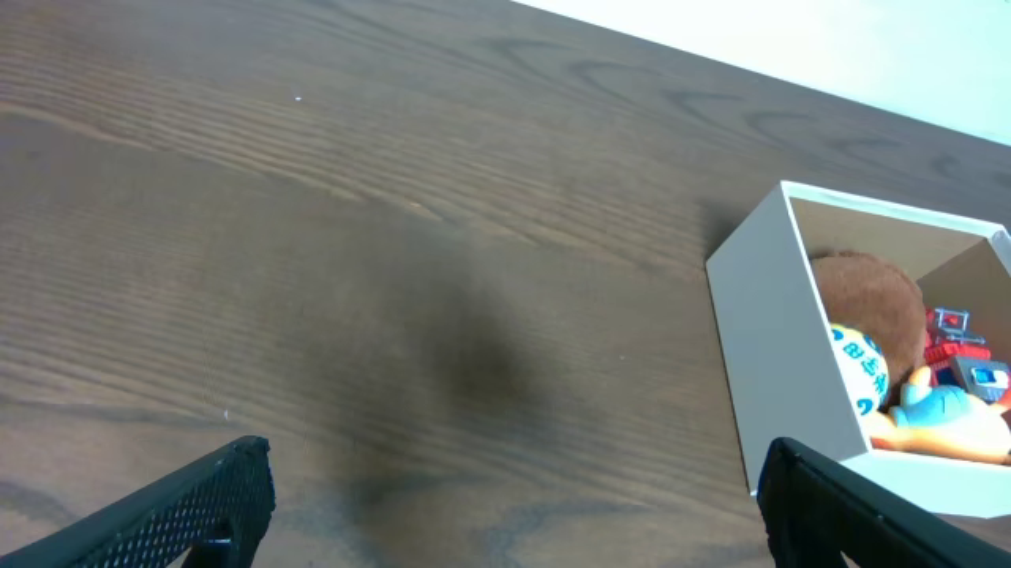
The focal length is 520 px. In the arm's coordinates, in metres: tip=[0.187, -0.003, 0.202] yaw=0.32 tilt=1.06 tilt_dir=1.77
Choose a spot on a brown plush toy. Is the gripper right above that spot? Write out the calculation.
Brown plush toy: pixel (872, 298)
Going straight down, the gripper lands: below the image
Gap right in the image ≈ 0.268 m
Gap up in the image ≈ 0.154 m
Image right, in the arm's axes = (cos(yaw), sin(yaw)) = (cos(0.32), sin(0.32)) = (0.949, 0.315)
Image up, in the arm's axes = (-sin(yaw), cos(yaw)) = (-0.315, 0.949)
Move = gap right * image right + gap up * image up = 0.268 * (0.949, 0.315) + 0.154 * (-0.315, 0.949) = (0.206, 0.231) m
Target = tip + move = (0.187, -0.003) + (0.206, 0.231) = (0.393, 0.228) m
Distance to move = sqrt(0.206^2 + 0.231^2) = 0.310 m
Lined up (within 0.02 m)? 0.310 >= 0.02, so no
